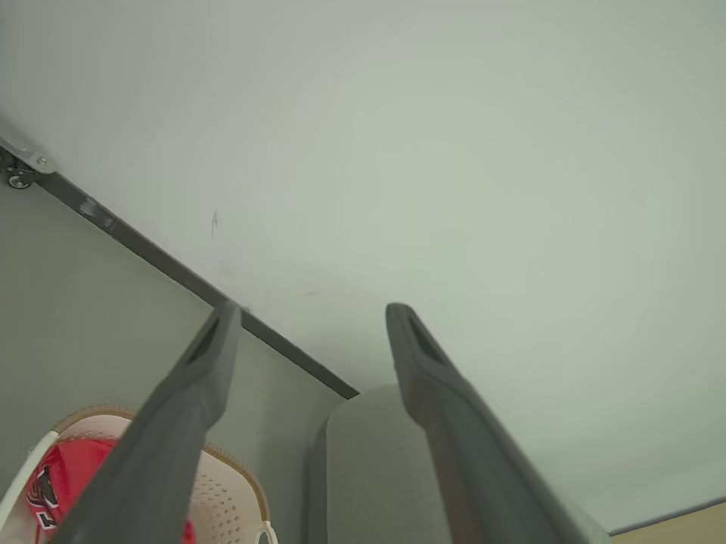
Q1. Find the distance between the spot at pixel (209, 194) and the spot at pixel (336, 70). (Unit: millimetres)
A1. 331 millimetres

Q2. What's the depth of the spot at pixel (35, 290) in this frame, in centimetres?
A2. Maybe 52.7 centimetres.

